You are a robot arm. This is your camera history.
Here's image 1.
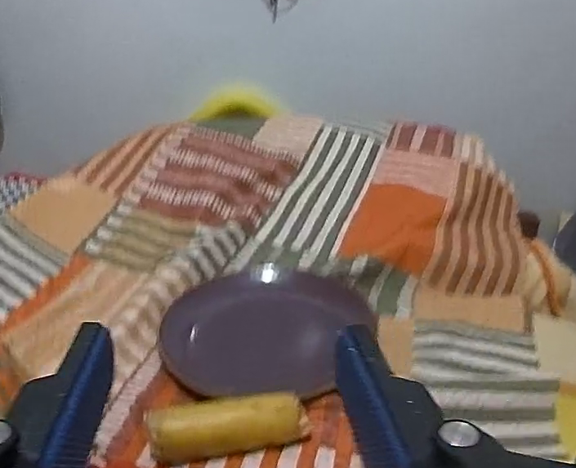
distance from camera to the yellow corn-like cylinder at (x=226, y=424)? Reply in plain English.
12.5 inches.

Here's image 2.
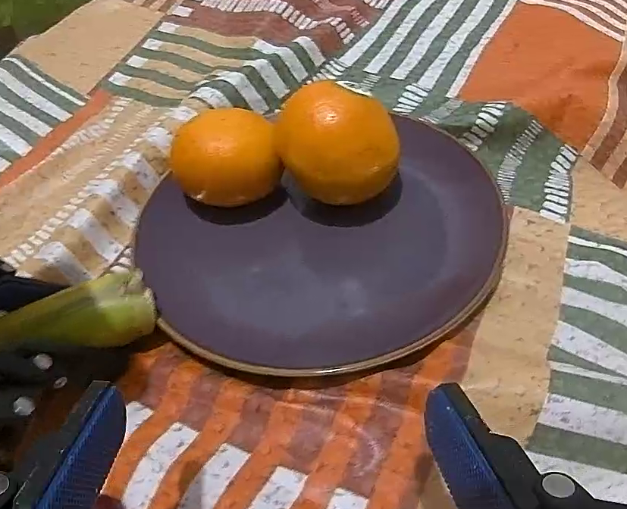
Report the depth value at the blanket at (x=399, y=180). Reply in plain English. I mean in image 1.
Somewhere near 28.1 inches.

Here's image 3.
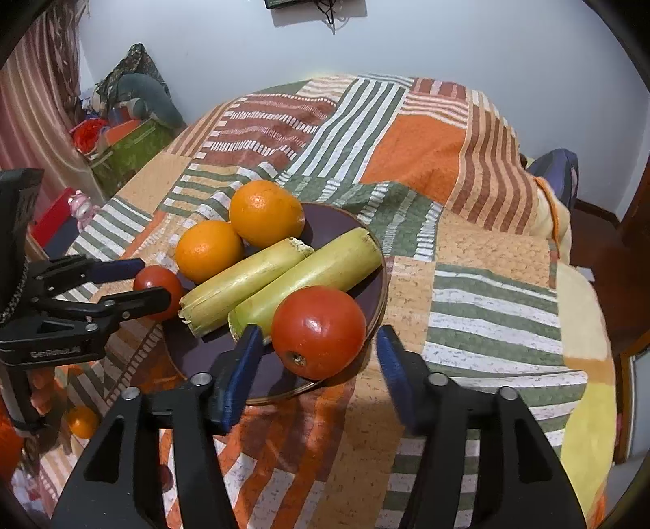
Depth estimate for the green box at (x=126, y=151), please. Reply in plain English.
Roughly 37.8 inches.

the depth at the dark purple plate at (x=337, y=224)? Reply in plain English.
8.6 inches from the camera.

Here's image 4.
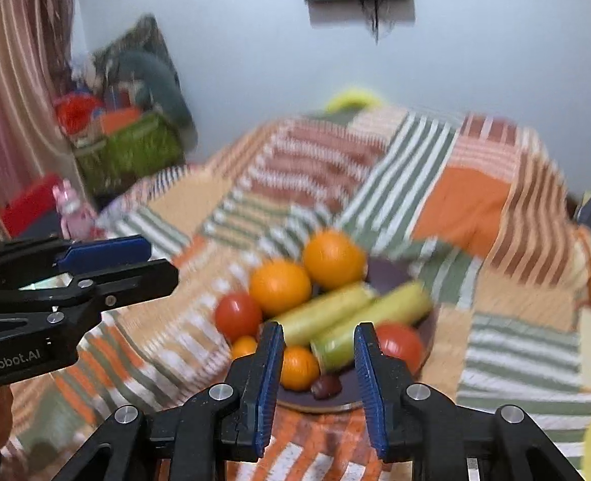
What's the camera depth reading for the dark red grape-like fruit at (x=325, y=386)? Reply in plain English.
Depth: 8.9 inches.

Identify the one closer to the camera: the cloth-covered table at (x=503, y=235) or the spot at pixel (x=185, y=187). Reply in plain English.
The nearer one is the cloth-covered table at (x=503, y=235).

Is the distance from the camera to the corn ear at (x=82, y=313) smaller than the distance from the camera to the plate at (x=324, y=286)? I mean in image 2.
Yes.

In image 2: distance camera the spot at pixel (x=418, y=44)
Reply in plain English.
About 14.3 inches.

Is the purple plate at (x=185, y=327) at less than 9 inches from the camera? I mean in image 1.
No.

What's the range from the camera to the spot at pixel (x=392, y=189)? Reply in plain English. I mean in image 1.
27.2 inches, roughly.

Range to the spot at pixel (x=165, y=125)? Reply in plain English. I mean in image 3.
It's roughly 44.4 inches from the lens.

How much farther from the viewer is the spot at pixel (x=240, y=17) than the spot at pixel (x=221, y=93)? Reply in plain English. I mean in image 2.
3.3 inches farther.

